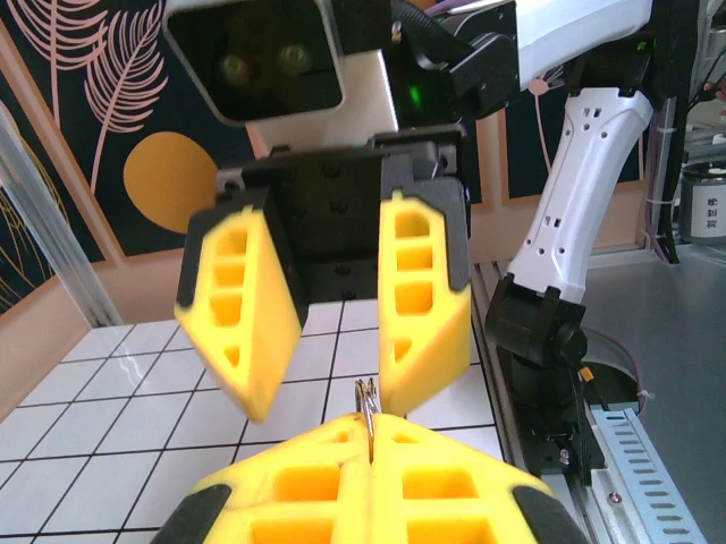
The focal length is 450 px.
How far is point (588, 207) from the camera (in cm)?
39.6
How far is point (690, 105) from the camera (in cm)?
61.1
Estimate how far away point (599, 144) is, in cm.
38.5
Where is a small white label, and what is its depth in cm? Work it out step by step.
Location: (709, 197)
Endpoints: (708, 186), (708, 237)
Apparent size = 237 - 186 = 51 px
Actual size ≈ 7.8 cm
Distance from the camera = focal length * actual size / apparent size = 450 * 7.8 / 51 = 68.8 cm
